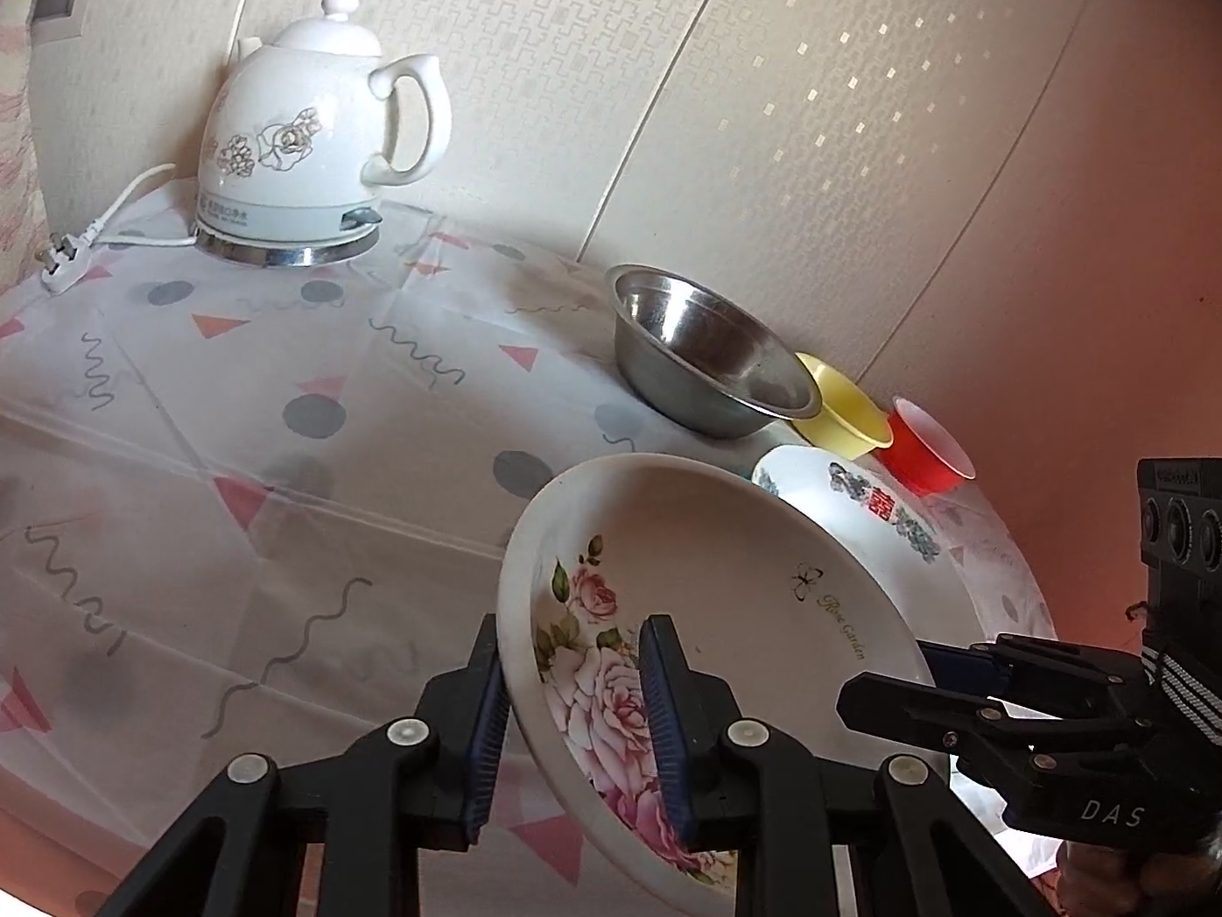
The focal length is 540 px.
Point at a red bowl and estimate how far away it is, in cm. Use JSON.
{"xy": [922, 455], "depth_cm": 42.2}
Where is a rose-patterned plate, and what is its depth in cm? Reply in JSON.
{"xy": [625, 539], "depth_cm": 16.6}
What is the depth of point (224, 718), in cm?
12.8
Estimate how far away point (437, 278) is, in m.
0.36
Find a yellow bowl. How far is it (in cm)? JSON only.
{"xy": [830, 432], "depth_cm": 39.6}
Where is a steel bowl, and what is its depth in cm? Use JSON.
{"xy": [712, 392], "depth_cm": 30.4}
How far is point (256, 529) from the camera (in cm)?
17.7
